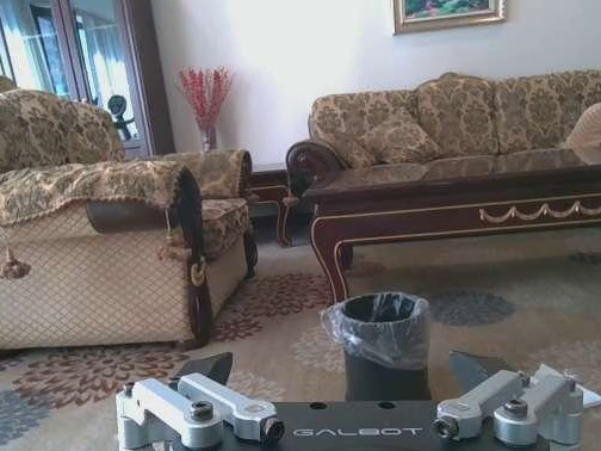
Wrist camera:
Depth-wise, which is further back, point x=487, y=246 or point x=303, y=4? Answer in JSON.

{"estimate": "point x=303, y=4"}

am i right that point x=322, y=35 is further from camera than point x=527, y=273
Answer in JSON.

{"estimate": true}

What's the camera depth reading for point x=271, y=30? I need it in m. Answer in JSON.

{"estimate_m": 3.6}

Does point x=191, y=129 lie beyond 3 m of the camera? Answer in JSON.

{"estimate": true}

